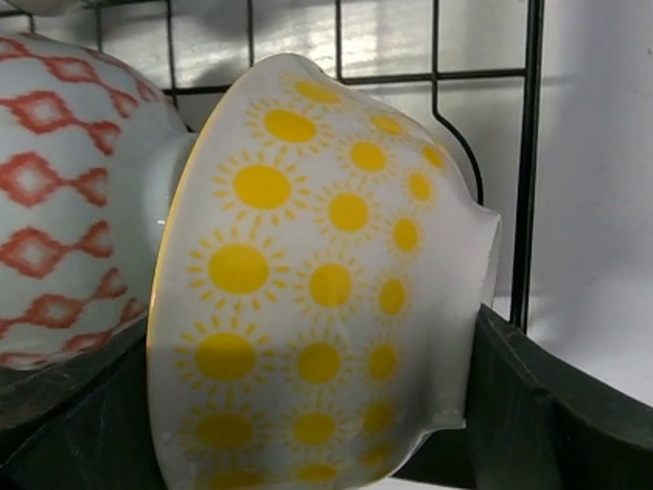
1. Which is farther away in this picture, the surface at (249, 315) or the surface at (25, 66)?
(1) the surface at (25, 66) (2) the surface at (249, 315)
1
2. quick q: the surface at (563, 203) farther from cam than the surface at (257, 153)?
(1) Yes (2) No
1
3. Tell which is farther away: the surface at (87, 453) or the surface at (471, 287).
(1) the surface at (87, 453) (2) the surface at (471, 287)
2
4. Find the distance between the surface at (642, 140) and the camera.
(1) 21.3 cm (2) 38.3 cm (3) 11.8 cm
1
